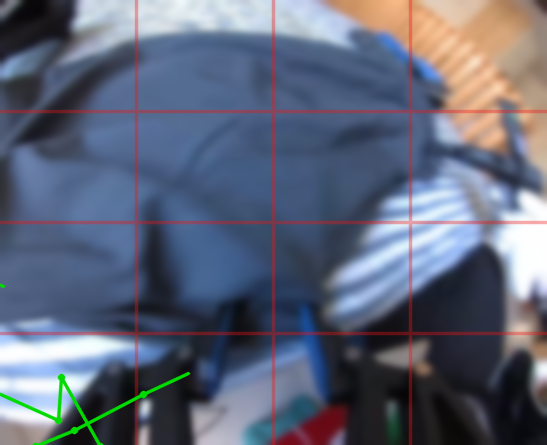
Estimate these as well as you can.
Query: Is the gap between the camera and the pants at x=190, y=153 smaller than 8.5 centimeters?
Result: No.
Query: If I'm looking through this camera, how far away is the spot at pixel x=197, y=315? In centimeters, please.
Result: The camera sees the spot at pixel x=197, y=315 at a depth of 9.2 centimeters.
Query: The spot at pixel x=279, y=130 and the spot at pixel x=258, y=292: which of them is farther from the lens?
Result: Of the pair the spot at pixel x=279, y=130 and the spot at pixel x=258, y=292, the one farther out is the spot at pixel x=279, y=130.
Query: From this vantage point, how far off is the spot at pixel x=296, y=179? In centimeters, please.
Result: Seen from the camera, the spot at pixel x=296, y=179 lies at a depth of 12.0 centimeters.
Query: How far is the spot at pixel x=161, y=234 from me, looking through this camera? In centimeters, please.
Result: From the viewpoint of this photo, the spot at pixel x=161, y=234 is 9.2 centimeters away.
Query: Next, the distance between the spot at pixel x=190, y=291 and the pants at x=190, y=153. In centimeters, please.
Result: Between the spot at pixel x=190, y=291 and the pants at x=190, y=153, the distance is 6.6 centimeters.
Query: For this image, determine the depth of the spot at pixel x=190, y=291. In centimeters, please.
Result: From the lens, the spot at pixel x=190, y=291 is about 9.2 centimeters away.
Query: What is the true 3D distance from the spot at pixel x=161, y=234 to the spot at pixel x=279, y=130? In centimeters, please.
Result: From the spot at pixel x=161, y=234 to the spot at pixel x=279, y=130 it is 8.7 centimeters.
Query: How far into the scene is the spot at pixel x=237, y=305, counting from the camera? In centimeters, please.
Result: The spot at pixel x=237, y=305 appears at a camera distance of 9.8 centimeters.
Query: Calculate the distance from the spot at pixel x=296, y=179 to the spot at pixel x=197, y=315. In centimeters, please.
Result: The vector from the spot at pixel x=296, y=179 to the spot at pixel x=197, y=315 has a length of 7.9 centimeters.
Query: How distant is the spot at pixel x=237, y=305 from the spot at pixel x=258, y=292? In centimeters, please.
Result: The distance from the spot at pixel x=258, y=292 to the spot at pixel x=237, y=305 is 1.1 centimeters.
